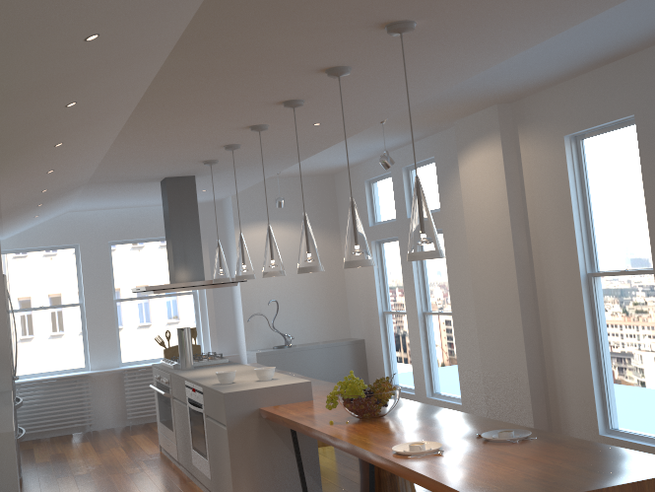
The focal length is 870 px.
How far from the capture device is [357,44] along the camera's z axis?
3.91 metres

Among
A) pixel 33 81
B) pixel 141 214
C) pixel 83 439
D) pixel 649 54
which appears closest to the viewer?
pixel 33 81

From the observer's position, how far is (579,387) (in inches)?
254

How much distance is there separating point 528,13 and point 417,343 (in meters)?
5.51

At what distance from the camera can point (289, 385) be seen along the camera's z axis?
572 cm

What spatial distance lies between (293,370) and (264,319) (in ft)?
2.38

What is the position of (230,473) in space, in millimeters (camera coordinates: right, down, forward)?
(-615, 1446, 5555)

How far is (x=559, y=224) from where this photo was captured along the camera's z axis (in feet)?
21.3

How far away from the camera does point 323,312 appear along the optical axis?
34.2 ft

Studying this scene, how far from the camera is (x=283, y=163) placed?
7.65m

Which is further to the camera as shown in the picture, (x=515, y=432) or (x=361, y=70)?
(x=361, y=70)

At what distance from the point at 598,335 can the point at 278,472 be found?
246cm

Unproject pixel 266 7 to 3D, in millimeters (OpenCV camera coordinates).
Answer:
(-227, -886, 3225)

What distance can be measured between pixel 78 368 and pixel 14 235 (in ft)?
5.58

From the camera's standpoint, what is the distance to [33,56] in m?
2.78

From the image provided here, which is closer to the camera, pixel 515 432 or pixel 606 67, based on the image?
pixel 515 432

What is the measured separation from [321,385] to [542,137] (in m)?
2.47

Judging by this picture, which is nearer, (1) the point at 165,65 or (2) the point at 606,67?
(1) the point at 165,65

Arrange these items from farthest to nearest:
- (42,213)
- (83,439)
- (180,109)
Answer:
1. (83,439)
2. (42,213)
3. (180,109)

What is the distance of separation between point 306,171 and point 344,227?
36.2 inches

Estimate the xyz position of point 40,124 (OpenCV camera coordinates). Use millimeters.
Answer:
(-1327, -561, 3970)

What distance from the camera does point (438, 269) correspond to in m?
8.55

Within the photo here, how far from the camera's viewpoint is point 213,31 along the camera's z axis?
3446 millimetres
